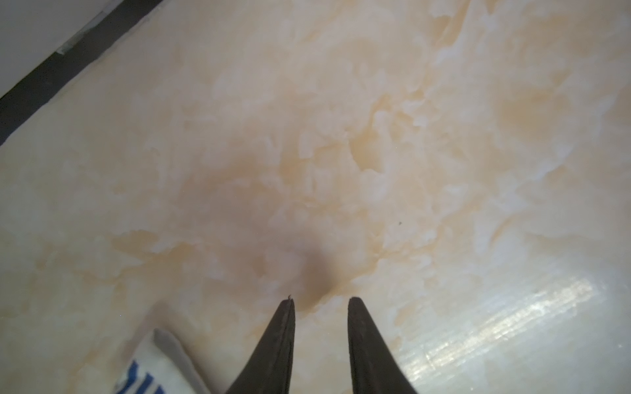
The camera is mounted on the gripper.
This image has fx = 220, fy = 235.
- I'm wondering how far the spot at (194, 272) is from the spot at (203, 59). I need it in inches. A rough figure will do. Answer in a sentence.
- Measured point to point, the spot at (203, 59) and the spot at (194, 272) are 4 inches apart.
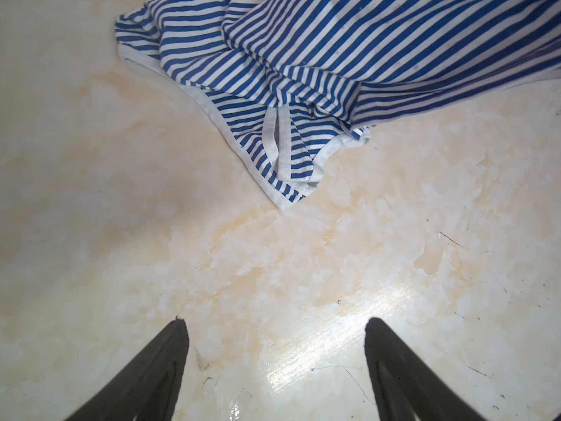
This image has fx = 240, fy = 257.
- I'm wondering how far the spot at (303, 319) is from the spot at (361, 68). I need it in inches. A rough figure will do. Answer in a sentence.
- Measured point to point, the spot at (361, 68) and the spot at (303, 319) are 9 inches apart.
